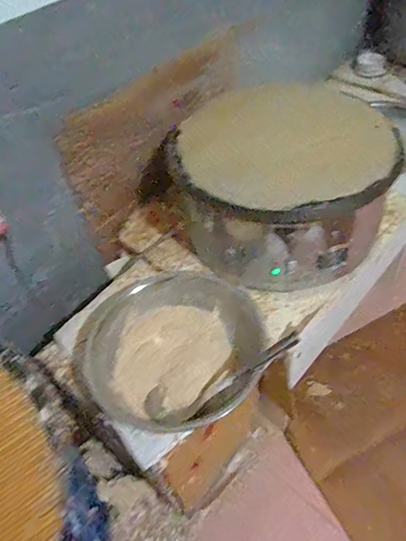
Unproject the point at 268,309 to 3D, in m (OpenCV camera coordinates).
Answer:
(0.162, 0.095, 1.071)

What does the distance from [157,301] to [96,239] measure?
1.091 feet

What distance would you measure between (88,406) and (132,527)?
0.354m

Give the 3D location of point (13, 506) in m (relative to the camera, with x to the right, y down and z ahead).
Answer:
(-0.259, 0.323, 0.613)

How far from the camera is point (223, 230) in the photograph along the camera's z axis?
1.043 meters

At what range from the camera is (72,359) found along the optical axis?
106.3 centimetres

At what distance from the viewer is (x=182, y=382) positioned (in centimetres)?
96.9

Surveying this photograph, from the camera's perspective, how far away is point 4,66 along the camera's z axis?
0.856 m

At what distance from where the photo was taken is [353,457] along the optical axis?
141.4 cm

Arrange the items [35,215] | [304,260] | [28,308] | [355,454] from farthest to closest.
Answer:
[355,454] → [28,308] → [35,215] → [304,260]

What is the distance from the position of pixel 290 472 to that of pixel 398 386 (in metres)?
0.454

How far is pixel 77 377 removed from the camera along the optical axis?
1.028m

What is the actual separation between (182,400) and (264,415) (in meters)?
0.622

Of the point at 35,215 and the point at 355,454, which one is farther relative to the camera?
the point at 355,454

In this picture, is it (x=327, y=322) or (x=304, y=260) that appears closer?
(x=304, y=260)

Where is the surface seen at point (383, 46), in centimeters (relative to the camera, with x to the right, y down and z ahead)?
(69.9, -86.9, 165.0)

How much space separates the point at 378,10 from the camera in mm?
1624

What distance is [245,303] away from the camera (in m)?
1.046

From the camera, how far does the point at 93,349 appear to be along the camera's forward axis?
1.041 metres

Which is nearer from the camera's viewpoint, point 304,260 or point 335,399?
point 304,260

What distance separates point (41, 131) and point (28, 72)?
13.2cm

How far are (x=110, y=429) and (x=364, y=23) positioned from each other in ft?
5.579

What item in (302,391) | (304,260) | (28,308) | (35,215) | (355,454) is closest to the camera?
(304,260)
